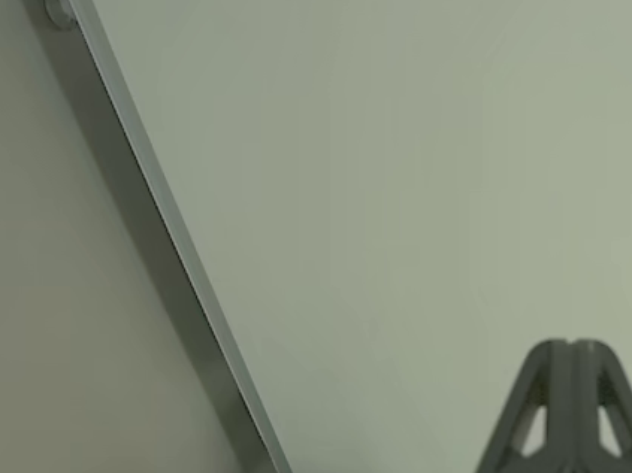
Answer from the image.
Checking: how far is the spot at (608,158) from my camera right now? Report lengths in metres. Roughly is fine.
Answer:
0.54 m.
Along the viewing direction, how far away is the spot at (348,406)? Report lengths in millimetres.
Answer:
Somewhere near 789 mm.
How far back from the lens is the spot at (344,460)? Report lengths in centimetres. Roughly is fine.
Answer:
Roughly 84 cm from the viewpoint.
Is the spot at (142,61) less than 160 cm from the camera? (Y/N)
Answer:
Y
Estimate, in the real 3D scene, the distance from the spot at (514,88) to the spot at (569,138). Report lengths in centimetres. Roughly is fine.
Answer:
Around 6 cm, point to point.
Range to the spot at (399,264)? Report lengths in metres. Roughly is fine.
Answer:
The camera is 0.67 m from the spot at (399,264).
